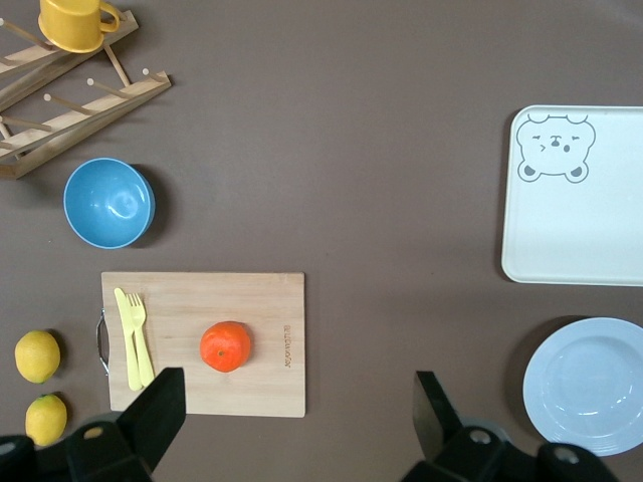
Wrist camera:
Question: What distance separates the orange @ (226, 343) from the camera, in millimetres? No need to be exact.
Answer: Depth: 570 millimeters.

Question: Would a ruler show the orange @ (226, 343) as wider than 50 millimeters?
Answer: Yes.

